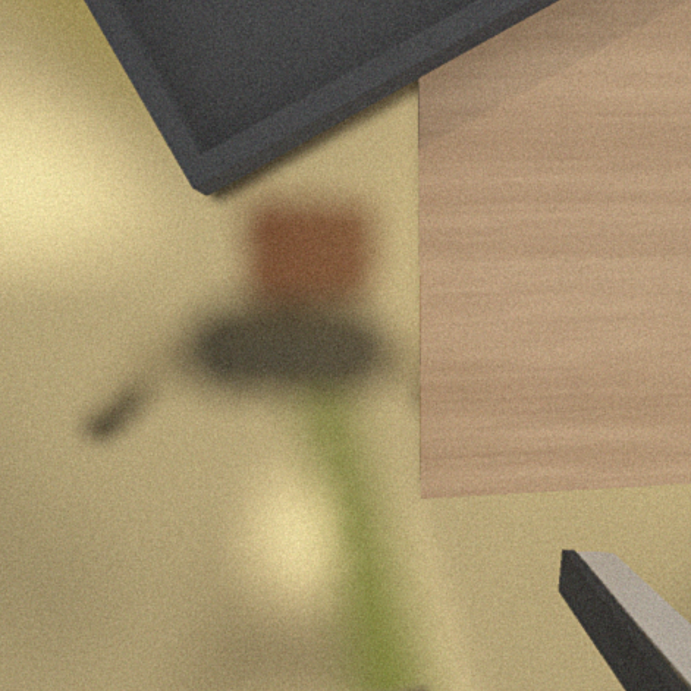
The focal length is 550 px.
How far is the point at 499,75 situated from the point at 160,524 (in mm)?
119

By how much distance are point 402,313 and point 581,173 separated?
4.7 centimetres

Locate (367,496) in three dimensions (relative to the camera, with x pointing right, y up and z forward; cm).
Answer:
(0.5, -3.4, 12.4)

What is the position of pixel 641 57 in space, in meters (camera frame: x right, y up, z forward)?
(0.060, 0.058, 0.111)

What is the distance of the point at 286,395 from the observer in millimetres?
119

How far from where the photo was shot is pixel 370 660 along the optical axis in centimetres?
13.1

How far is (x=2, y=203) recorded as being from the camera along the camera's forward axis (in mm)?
109

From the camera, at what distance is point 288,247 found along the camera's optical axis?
4.49 inches

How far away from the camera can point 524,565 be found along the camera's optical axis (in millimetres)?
130

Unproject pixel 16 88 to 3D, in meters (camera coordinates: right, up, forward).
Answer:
(-0.063, 0.049, 0.106)

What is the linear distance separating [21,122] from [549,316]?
114mm

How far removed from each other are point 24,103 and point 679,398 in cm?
15.1

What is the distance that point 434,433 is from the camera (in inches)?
4.80

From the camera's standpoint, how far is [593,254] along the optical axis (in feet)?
0.385

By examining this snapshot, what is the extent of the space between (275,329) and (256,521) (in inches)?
1.72

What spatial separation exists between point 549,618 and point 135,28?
155 mm

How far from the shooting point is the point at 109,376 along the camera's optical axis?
116 millimetres

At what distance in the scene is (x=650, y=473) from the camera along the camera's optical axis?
4.99 inches
